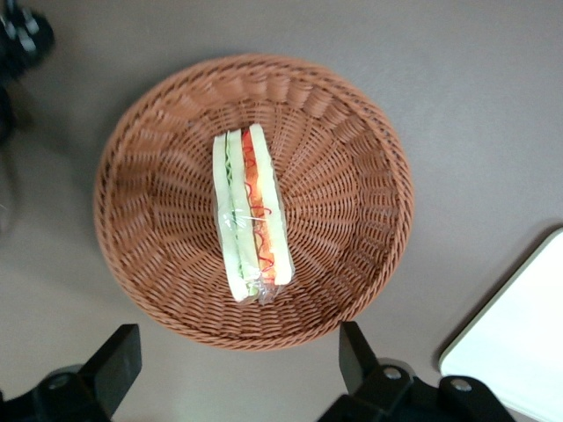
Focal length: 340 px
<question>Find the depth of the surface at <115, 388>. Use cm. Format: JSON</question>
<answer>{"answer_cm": 12.1}</answer>
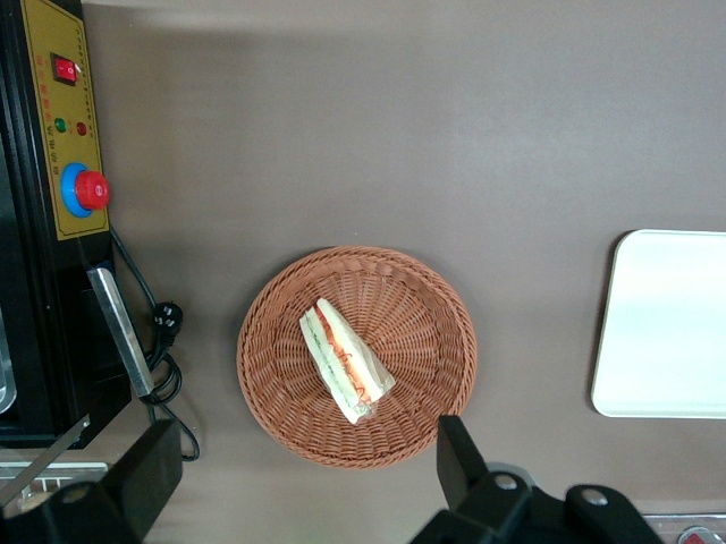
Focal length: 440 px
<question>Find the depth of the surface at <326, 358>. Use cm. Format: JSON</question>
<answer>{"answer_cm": 51.1}</answer>
